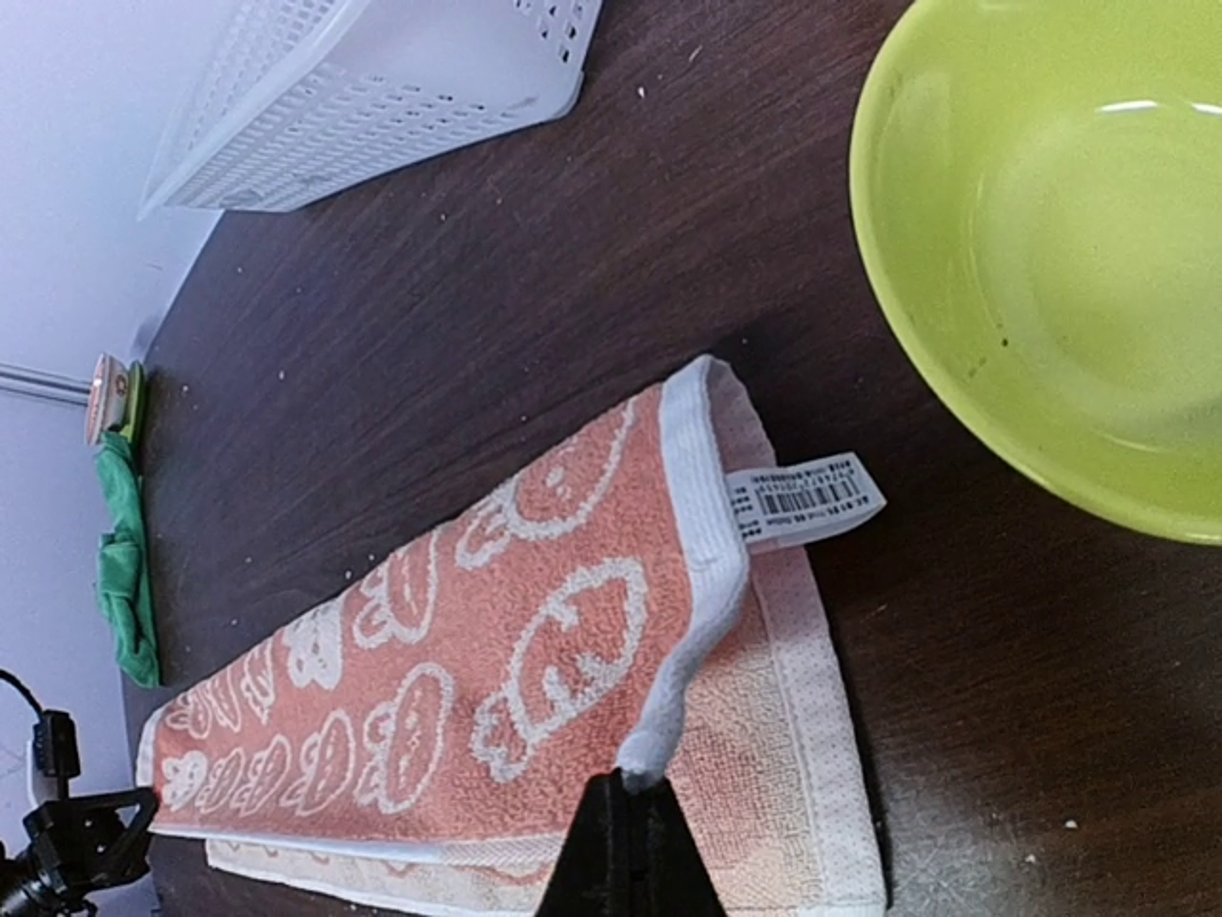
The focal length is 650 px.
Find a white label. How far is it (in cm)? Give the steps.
Position in the image: (812, 501)
Edge pixels: (801, 464), (813, 540)
Apparent size = √((813 − 801)² + (540 − 464)²) = 77 px
Actual size ≈ 1.7 cm
Depth = focal length × actual size / apparent size = 650 × 1.7 / 77 = 14.4 cm
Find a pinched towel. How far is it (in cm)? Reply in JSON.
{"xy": [396, 753], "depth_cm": 19.0}
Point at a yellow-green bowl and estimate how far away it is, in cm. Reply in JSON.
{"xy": [1037, 157], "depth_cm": 10.8}
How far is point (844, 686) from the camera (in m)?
0.135
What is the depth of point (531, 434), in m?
0.207
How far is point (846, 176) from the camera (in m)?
0.152
